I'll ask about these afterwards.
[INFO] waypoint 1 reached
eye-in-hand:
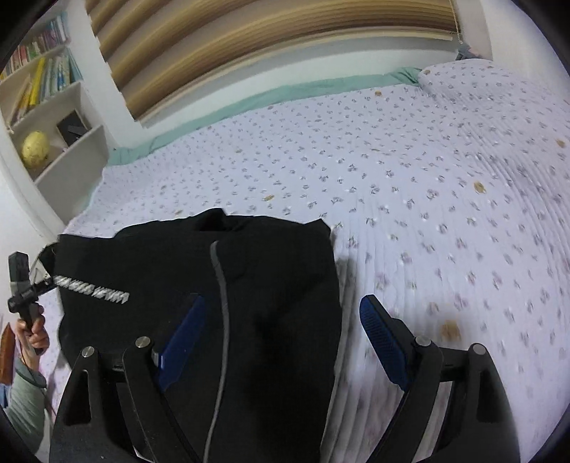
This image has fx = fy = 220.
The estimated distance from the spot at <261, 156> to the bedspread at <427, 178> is 35.9 centimeters.
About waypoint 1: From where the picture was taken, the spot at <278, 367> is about 14.2 centimeters away.
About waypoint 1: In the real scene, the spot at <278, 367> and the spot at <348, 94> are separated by 68.9 centimeters, point to point.
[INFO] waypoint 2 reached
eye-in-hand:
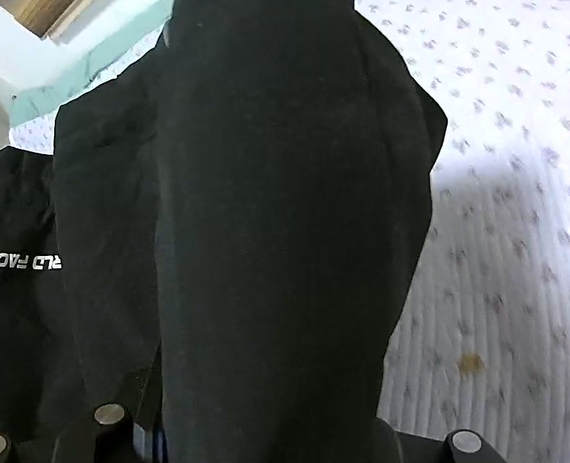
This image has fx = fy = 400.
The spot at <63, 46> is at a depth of 92.9 centimeters.
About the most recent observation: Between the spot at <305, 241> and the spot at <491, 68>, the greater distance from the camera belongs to the spot at <491, 68>.
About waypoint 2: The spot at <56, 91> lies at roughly 100.3 centimeters from the camera.
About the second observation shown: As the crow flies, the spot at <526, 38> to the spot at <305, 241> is 42.3 centimeters.
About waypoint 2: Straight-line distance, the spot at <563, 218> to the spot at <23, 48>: 130.6 centimeters.
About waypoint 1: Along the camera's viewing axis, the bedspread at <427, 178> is 26.5 centimeters out.
